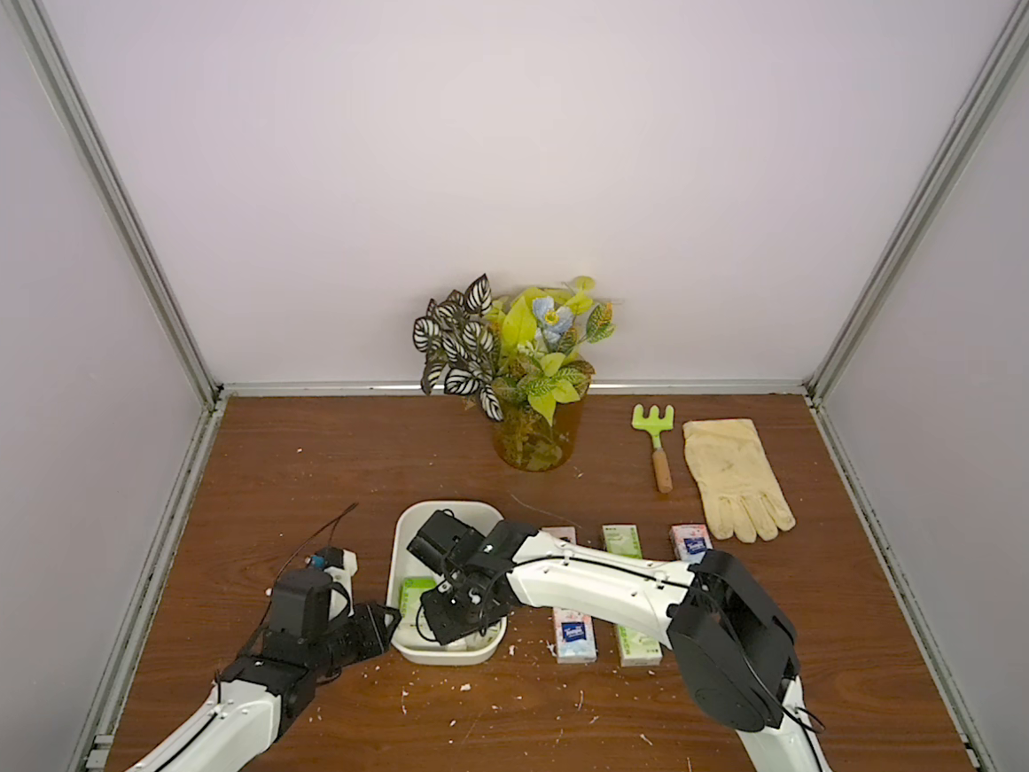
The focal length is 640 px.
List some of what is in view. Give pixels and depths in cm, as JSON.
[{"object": "amber vase with plants", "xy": [522, 351], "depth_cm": 98.3}]
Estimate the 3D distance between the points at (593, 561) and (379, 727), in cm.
43.1
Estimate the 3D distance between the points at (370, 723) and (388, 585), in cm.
18.0
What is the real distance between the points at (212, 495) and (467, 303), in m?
0.55
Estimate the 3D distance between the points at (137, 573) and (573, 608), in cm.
78.2
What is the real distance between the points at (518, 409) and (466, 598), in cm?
36.3
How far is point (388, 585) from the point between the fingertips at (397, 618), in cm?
4.7
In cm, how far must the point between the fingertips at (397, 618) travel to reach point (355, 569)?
10.1
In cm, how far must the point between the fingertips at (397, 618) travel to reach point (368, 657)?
10.4
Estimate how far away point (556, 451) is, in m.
1.11
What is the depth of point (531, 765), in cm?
81.4
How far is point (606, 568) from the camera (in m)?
0.58
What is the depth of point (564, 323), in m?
0.96
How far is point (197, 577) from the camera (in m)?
0.99
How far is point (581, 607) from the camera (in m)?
0.60
